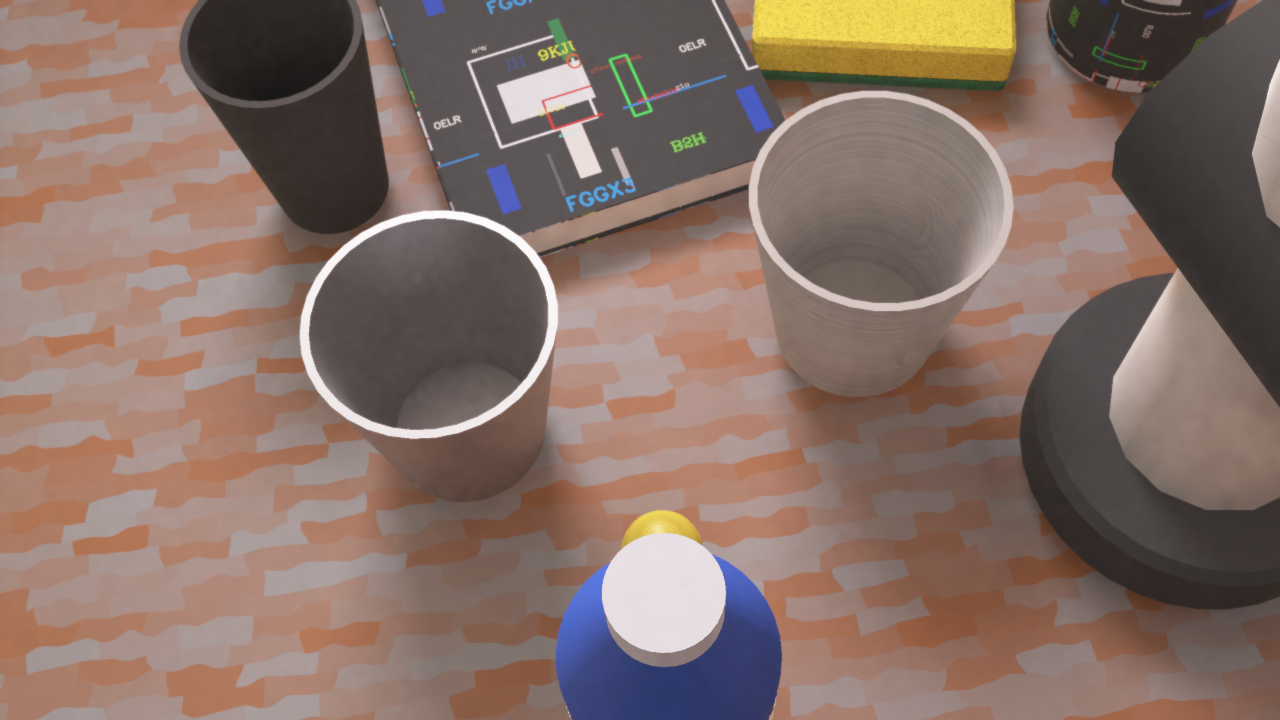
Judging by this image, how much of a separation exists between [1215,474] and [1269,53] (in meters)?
0.16

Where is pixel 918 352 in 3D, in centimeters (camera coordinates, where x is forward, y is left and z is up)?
(52.6, -10.4, 0.3)

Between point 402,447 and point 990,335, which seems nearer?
point 402,447

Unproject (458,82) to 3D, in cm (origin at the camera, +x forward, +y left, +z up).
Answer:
(61.6, 7.9, 12.1)

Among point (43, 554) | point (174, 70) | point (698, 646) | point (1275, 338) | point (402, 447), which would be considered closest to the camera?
point (698, 646)

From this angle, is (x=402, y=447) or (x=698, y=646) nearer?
(x=698, y=646)

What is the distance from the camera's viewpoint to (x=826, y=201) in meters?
0.56

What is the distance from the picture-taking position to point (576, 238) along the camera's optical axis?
60.0 cm

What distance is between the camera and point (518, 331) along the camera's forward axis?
539 millimetres

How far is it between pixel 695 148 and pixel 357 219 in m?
0.15

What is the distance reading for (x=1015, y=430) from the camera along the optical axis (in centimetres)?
55.5

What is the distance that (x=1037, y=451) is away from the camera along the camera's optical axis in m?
0.52

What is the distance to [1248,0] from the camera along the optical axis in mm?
647

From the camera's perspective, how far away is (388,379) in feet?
1.80

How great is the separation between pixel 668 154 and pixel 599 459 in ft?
0.44

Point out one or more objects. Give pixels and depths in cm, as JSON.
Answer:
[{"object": "cup", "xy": [437, 349], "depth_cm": 56.2}]

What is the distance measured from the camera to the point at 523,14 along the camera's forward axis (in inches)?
24.88

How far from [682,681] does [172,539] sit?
0.27 metres
